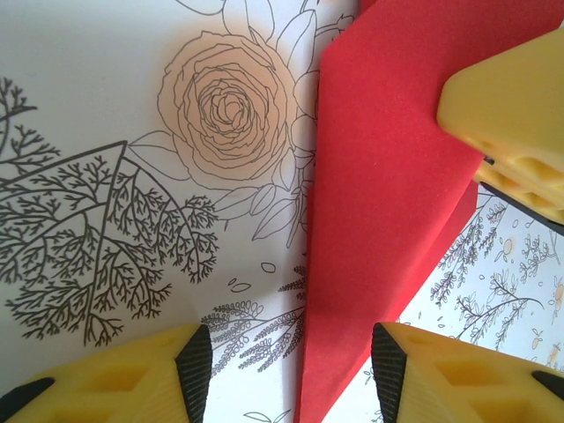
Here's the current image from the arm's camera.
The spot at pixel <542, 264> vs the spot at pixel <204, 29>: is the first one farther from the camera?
yes
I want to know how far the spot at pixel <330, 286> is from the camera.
4.3 inches
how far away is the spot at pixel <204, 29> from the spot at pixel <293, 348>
3.9 inches
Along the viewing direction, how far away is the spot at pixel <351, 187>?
4.1 inches
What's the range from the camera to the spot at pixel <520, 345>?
8.4 inches
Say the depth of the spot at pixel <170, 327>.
3.5 inches
